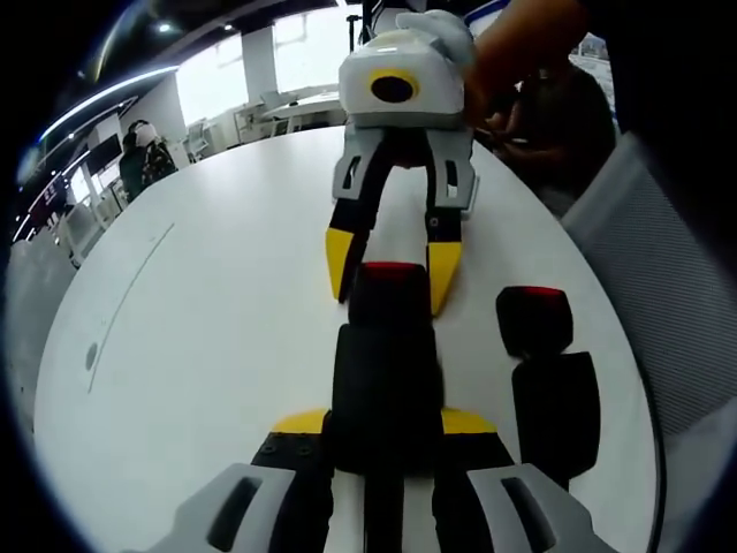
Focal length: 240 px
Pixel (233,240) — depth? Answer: 0.235 meters
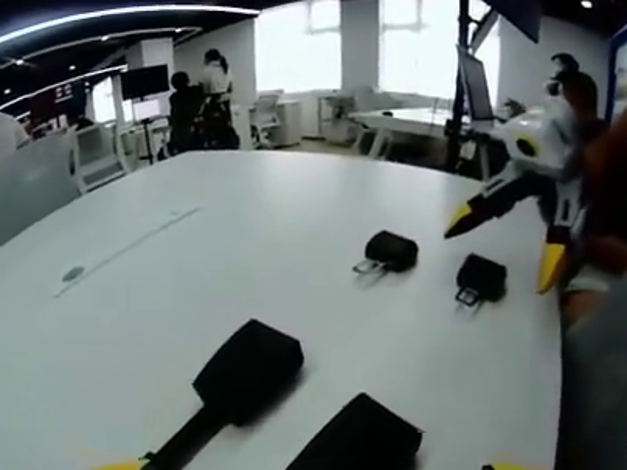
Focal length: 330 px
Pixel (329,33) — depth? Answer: 4.250 meters
